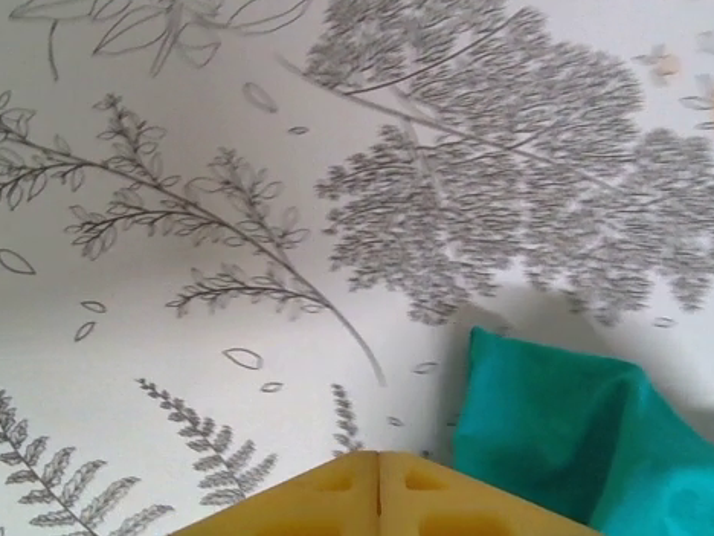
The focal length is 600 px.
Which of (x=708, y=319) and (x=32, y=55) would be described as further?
(x=708, y=319)

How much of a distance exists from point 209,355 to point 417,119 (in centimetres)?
7.4

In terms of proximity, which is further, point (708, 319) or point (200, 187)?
point (708, 319)

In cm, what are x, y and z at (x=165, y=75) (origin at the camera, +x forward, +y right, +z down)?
(13.1, -4.2, -4.3)

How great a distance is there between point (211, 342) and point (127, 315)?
0.062 ft

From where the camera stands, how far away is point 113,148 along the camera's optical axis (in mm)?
129

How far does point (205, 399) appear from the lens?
13.3 centimetres

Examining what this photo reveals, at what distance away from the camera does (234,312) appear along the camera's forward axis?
0.443 feet

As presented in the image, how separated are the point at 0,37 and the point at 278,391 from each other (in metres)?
0.096

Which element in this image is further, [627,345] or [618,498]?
[627,345]

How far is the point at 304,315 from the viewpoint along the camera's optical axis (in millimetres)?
139

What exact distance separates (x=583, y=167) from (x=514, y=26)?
1.61 inches

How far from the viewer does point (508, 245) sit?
0.496ft

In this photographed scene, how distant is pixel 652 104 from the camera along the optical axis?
16.2 centimetres

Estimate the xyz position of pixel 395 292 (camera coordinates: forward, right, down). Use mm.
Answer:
(144, 9, 6)

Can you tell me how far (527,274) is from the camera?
0.501ft

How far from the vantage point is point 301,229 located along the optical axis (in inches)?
5.46
